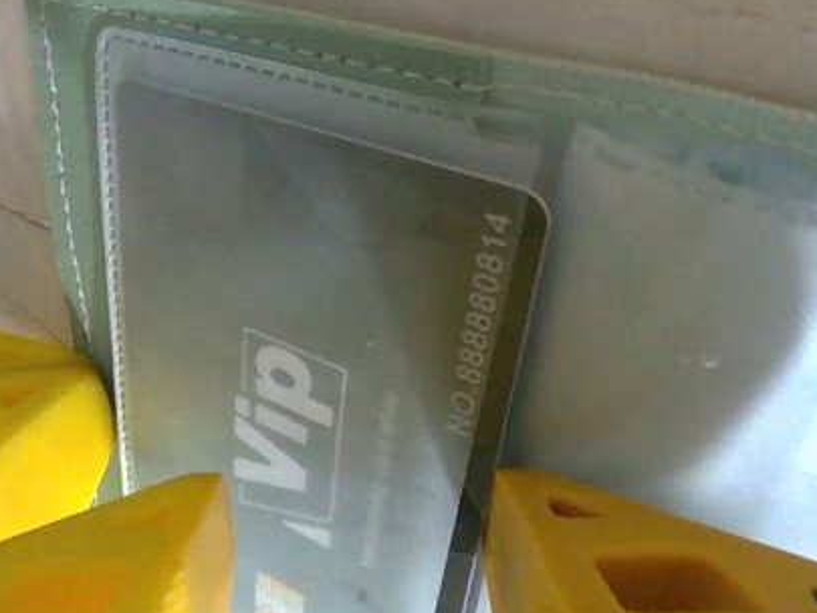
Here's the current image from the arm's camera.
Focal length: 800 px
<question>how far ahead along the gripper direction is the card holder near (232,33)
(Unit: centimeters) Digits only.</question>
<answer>1.9</answer>
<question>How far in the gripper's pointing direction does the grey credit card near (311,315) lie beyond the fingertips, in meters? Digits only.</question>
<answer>0.012</answer>
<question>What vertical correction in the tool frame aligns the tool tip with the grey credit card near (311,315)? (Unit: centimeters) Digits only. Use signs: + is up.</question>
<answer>2.0</answer>
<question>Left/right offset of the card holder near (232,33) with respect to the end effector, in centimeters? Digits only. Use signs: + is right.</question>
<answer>-1.4</answer>
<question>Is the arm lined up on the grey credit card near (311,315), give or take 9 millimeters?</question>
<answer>No</answer>
